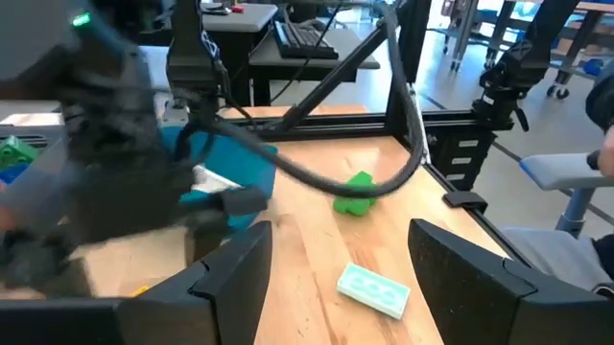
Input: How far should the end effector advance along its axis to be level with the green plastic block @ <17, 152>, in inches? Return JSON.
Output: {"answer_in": 10.2}
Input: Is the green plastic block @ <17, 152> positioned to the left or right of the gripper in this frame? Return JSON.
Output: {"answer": "left"}
